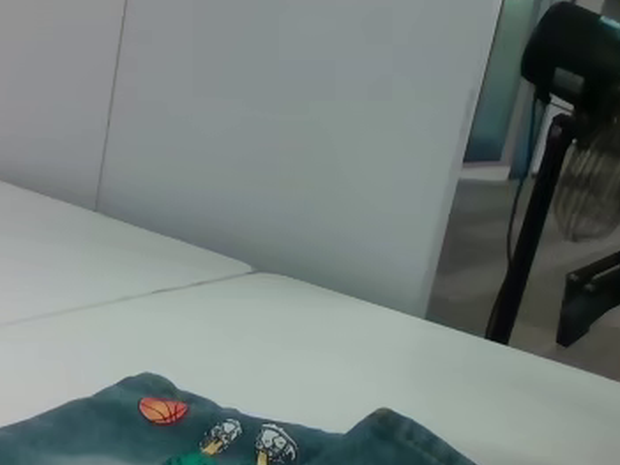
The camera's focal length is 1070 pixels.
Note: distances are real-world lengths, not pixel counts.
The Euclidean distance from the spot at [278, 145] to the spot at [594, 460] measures fifty centimetres.
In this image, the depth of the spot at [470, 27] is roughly one hundred centimetres.
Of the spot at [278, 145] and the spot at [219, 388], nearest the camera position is the spot at [219, 388].
